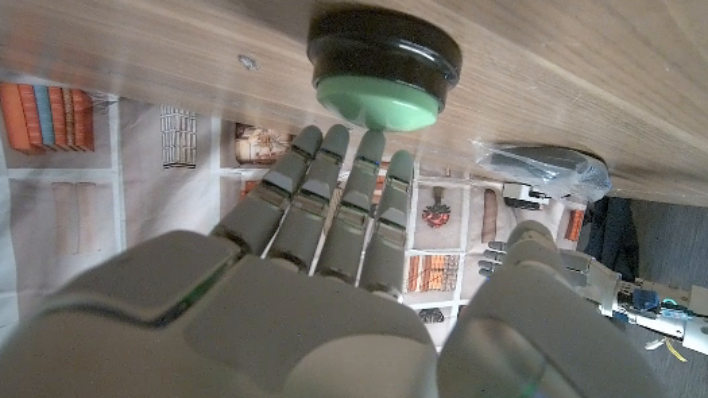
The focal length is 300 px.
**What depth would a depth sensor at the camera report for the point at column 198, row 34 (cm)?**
Approximately 20.2 centimetres

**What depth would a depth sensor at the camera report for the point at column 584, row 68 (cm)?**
Approximately 14.4 centimetres

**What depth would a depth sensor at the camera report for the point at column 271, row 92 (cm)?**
Approximately 32.6 centimetres

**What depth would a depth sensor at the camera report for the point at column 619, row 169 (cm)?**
Approximately 40.1 centimetres

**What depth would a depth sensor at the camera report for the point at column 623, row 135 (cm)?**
Approximately 24.1 centimetres

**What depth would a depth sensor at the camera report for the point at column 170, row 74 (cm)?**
Approximately 33.3 centimetres

